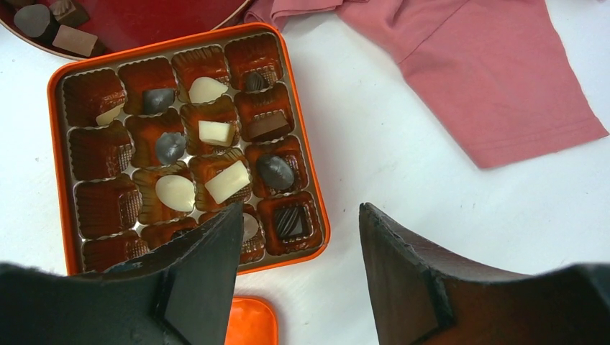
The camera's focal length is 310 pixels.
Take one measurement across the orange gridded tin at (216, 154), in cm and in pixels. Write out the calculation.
True span ~ 18.3 cm
Endpoints: (58, 186), (306, 136)
Span in pixels = sqrt((306 - 58)**2 + (186 - 136)**2) = 253 px
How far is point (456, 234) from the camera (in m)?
0.27
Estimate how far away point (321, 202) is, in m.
0.22
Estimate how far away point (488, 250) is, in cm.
26.9
